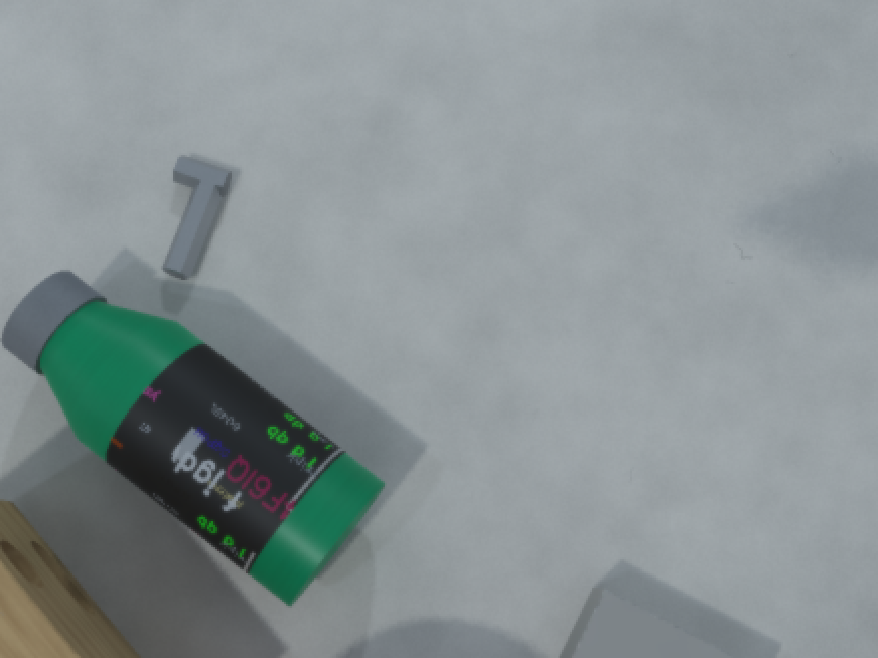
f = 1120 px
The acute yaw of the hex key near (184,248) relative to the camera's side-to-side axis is 72 degrees.
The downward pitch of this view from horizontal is 77 degrees.
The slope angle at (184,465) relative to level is 24 degrees.
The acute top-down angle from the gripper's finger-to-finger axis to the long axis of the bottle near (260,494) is 37 degrees.
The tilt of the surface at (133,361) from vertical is 77 degrees.
